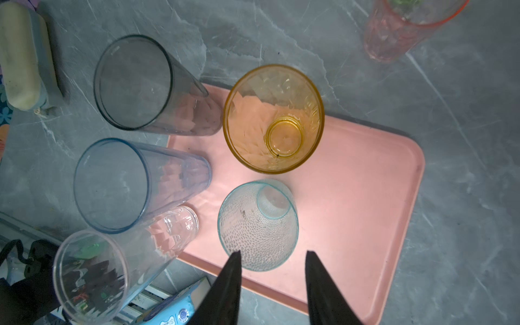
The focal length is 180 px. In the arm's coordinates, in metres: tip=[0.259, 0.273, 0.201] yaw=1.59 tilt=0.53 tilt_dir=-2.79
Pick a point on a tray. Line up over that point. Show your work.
Tray: pixel (354, 186)
Going straight down, the gripper lands at: (292, 196)
Error right in the image ≈ 0.090 m
Error up in the image ≈ 0.016 m
Image right, in the arm's axes = (cos(yaw), sin(yaw)) = (cos(1.59), sin(1.59)) = (-0.019, 1.000)
Image up, in the arm's axes = (-sin(yaw), cos(yaw)) = (-1.000, -0.019)
Move = error right × image right + error up × image up = 0.090 × (-0.019, 1.000) + 0.016 × (-1.000, -0.019) = (-0.018, 0.090) m
Target = tip + move = (0.259, 0.273) + (-0.018, 0.090) = (0.241, 0.363) m
Length of the move = √((-0.018)² + 0.090²) = 0.092 m
Lined up before the move (within 0.02 m)? 0.092 ≥ 0.02, so no
